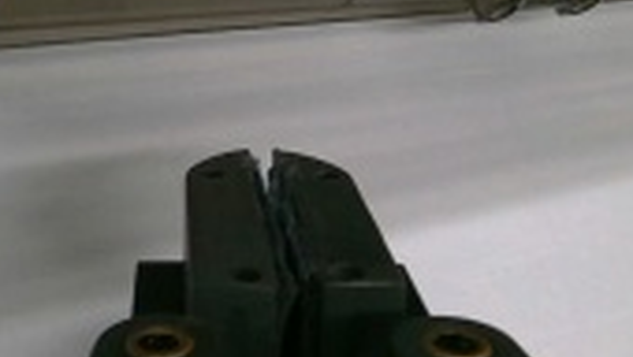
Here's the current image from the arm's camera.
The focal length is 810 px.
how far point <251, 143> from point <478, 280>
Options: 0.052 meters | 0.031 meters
0.052 meters
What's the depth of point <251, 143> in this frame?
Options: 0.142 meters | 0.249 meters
0.142 meters
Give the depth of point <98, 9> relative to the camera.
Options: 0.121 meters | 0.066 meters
0.121 meters
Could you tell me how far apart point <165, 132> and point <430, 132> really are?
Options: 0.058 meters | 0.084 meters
0.058 meters
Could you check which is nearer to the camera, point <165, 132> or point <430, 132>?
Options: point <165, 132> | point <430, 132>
point <165, 132>
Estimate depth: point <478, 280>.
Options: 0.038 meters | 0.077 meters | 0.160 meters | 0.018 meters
0.160 meters
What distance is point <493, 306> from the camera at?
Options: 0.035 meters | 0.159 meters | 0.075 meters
0.159 meters
